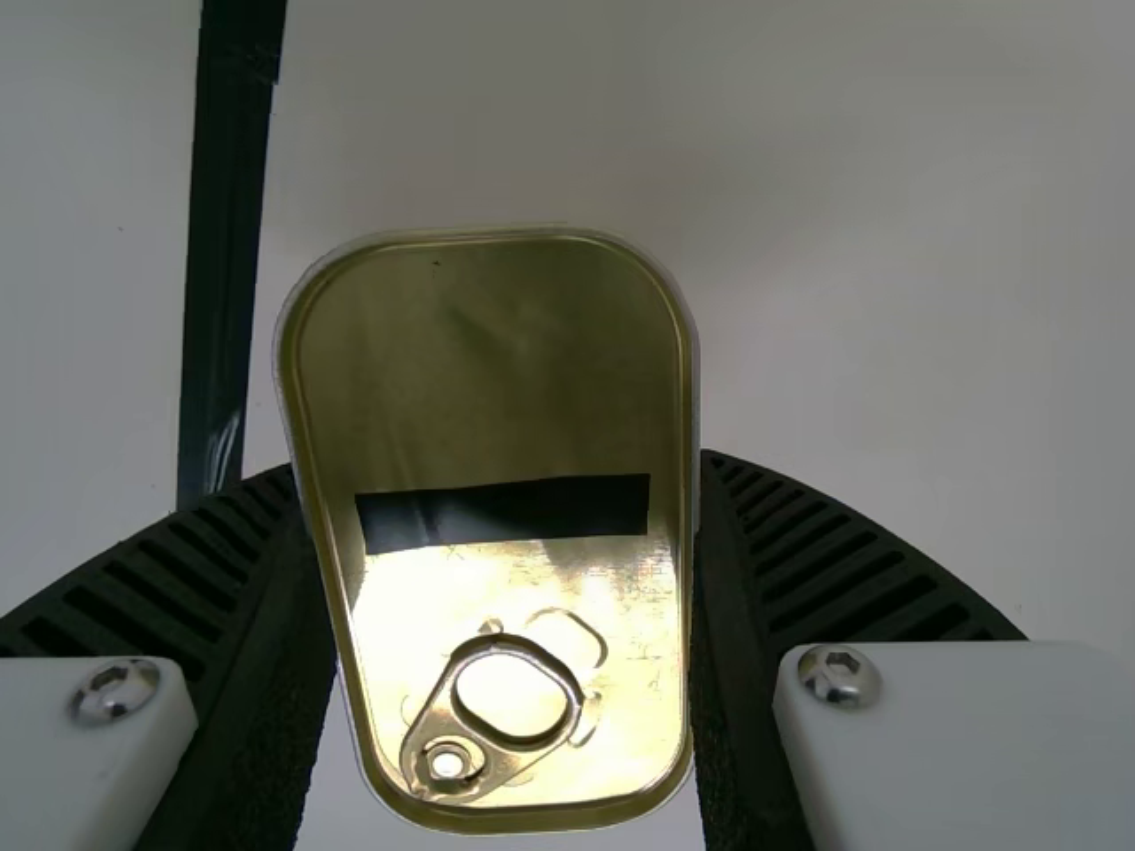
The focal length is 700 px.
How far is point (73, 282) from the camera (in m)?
0.185
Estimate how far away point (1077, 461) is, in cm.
20.6
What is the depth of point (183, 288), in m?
0.186
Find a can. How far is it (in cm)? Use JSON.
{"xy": [486, 389], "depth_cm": 9.4}
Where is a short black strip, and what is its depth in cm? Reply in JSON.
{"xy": [570, 506], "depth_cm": 9.9}
